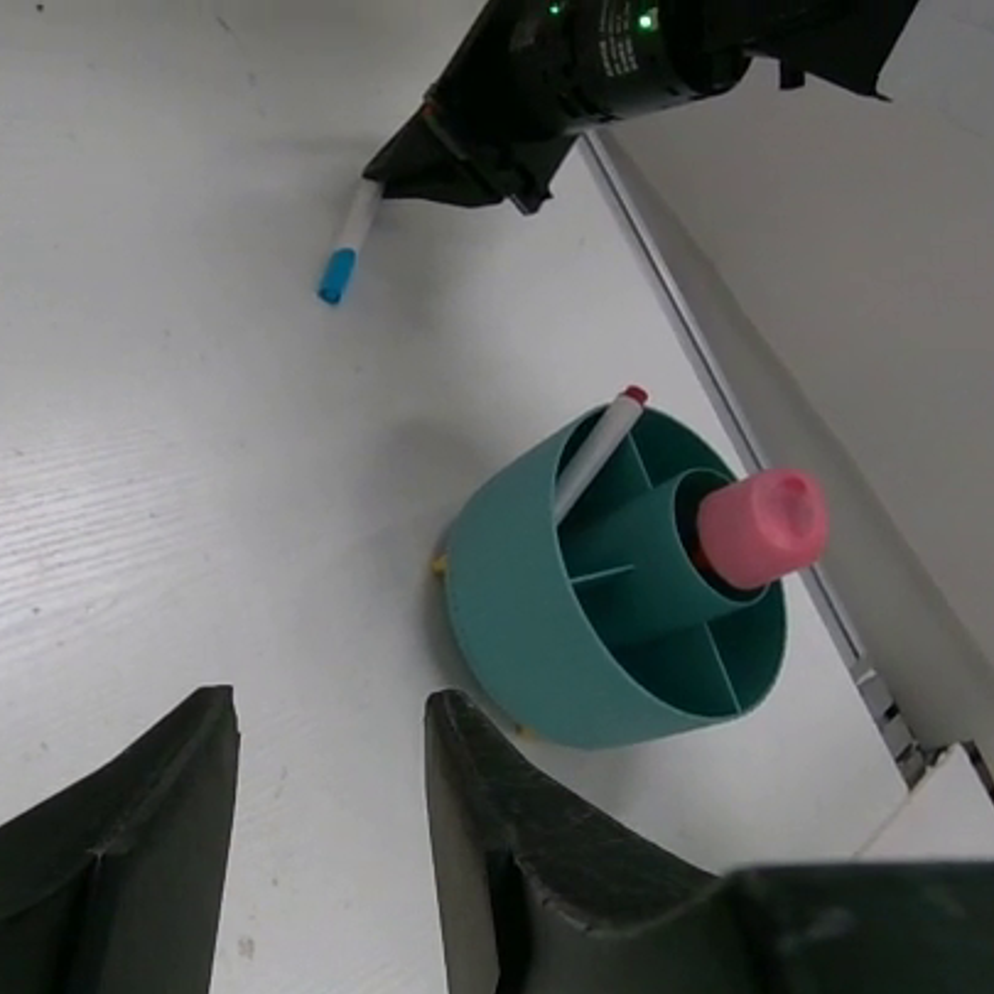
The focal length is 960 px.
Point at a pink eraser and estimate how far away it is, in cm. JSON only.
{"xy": [764, 523], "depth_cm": 36.6}
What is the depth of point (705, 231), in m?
0.719
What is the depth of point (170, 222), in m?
0.451
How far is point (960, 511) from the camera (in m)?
0.655
